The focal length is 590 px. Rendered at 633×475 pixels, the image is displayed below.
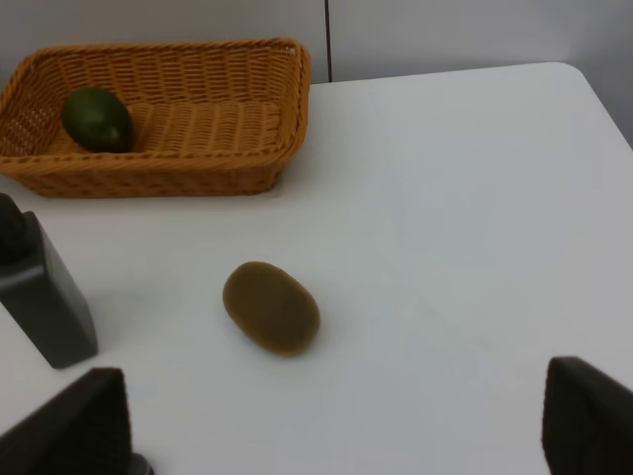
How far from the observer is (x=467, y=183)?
0.559 metres

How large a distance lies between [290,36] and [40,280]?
0.434 meters

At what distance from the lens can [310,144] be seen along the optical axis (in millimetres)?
618

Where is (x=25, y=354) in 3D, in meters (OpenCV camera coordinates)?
(-0.220, 0.086, 0.458)

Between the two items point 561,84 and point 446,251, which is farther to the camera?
point 561,84

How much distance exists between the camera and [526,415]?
0.397 m

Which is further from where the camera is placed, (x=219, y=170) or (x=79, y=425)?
(x=219, y=170)

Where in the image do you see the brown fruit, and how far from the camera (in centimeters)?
(272, 308), 42.5 centimeters

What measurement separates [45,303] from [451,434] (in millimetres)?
277

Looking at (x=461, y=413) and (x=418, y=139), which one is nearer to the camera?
(x=461, y=413)

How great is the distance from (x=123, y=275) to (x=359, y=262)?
0.200m

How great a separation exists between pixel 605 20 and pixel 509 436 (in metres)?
0.512

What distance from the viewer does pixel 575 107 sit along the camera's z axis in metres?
0.631

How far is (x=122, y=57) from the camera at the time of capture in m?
0.635

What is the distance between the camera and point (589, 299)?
0.459 metres

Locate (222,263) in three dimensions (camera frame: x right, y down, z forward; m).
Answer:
(-0.079, 0.019, 0.509)

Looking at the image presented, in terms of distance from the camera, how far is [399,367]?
1.404ft

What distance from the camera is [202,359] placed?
0.444m
